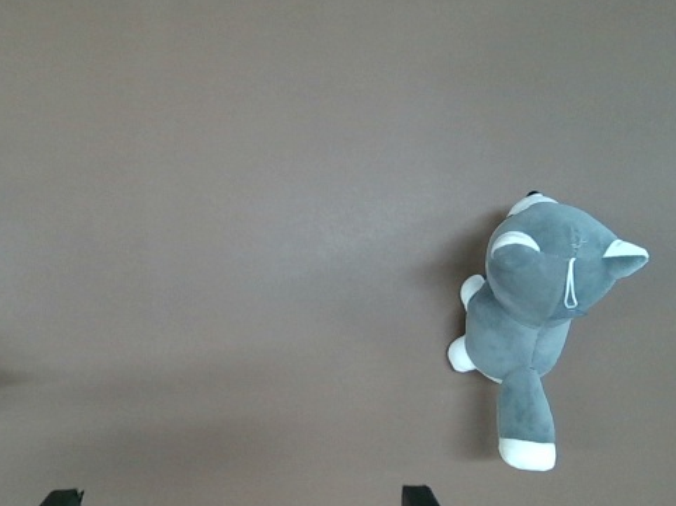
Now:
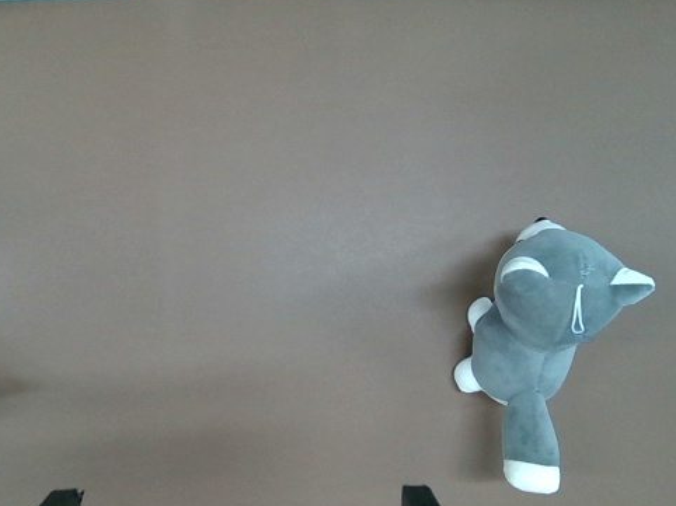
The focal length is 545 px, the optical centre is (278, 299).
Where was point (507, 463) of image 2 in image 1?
[502, 441]
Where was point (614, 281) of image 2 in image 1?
[607, 253]
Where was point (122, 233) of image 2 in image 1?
[107, 220]
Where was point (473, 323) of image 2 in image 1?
[466, 301]
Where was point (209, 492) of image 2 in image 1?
[204, 479]
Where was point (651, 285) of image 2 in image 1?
[645, 256]
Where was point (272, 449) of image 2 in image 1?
[266, 434]
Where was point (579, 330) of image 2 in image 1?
[572, 304]
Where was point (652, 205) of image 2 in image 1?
[647, 176]
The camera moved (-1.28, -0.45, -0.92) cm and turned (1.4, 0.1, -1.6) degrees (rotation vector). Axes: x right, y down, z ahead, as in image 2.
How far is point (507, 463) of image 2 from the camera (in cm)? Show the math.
Same point in image 1: (502, 441)
Lens distortion: small
With the camera's turn undone = (502, 441) rotated by (-1.4, -0.1, 1.6) degrees = (498, 461)
Disparity in x = 498 - 507 = -9 px, too small to triangulate
Depth: about 54.4 cm
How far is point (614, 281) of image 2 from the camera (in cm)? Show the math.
Same point in image 1: (607, 253)
Lens distortion: small
With the camera's turn undone = (607, 253) rotated by (-1.4, -0.1, 1.6) degrees = (606, 276)
Disparity in x = 606 - 614 = -8 px, too small to triangulate
Depth: about 48.7 cm
